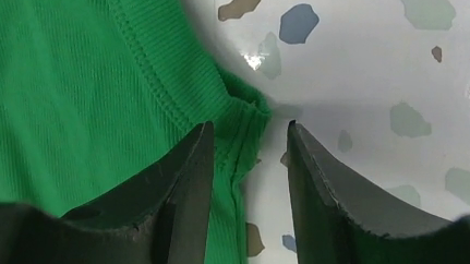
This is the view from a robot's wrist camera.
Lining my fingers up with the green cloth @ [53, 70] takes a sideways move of 0.084m to the left.
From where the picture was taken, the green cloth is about 0.183m away.
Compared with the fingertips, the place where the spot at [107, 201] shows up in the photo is lower.
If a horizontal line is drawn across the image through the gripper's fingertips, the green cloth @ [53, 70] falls above it.
